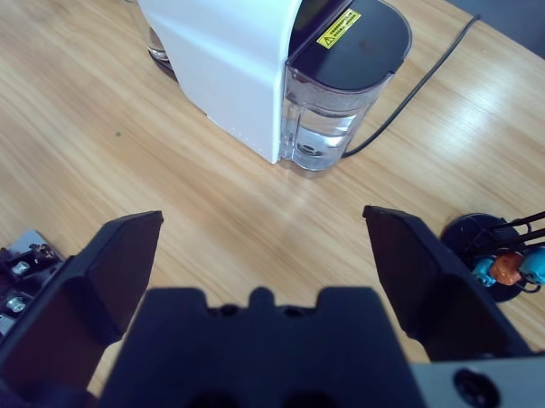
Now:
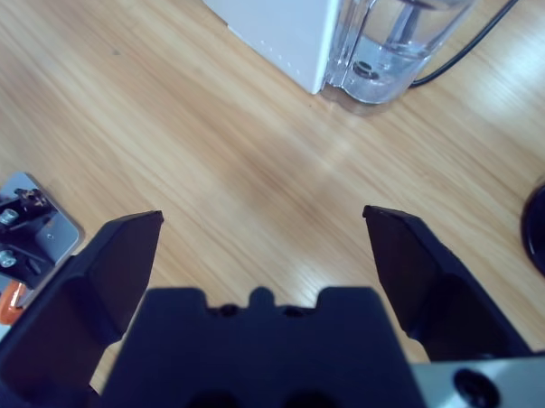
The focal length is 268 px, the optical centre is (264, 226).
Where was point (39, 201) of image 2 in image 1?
[48, 254]
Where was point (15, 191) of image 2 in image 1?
[30, 246]
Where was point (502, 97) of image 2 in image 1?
[412, 160]
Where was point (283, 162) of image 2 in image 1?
[252, 214]
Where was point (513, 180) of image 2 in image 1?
[428, 220]
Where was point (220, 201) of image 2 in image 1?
[202, 247]
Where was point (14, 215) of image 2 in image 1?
[26, 266]
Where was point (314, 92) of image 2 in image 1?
[274, 162]
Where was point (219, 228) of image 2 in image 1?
[202, 270]
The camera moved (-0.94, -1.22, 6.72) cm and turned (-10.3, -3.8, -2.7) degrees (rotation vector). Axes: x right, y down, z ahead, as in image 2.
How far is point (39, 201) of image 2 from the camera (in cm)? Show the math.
Same point in image 1: (48, 254)
Lens distortion: small
Without the rotation = (48, 254) rotated by (10.3, 3.8, 2.7) degrees = (76, 196)
Parallax in x = 76 − 39 = 37 px
Pixels from centre = 76 − 264 = -188 px
Depth = (focal length × move right − pixels from centre × move ahead) / parallax = (268 × (-0.94) − (-188) × 6.72) / 37 = (-251.92 − (-1263.36)) / 37 = 1011.44 / 37 = 27.3 cm
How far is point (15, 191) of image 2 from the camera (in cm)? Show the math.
Same point in image 1: (30, 246)
Lens distortion: small
Without the rotation = (30, 246) rotated by (10.3, 3.8, 2.7) degrees = (59, 188)
Parallax in x = 59 − 15 = 44 px
Pixels from centre = 59 − 264 = -205 px
Depth = (focal length × move right − pixels from centre × move ahead) / parallax = (268 × (-0.94) − (-205) × 6.72) / 44 = (-251.92 − (-1377.6)) / 44 = 1125.68 / 44 = 25.6 cm
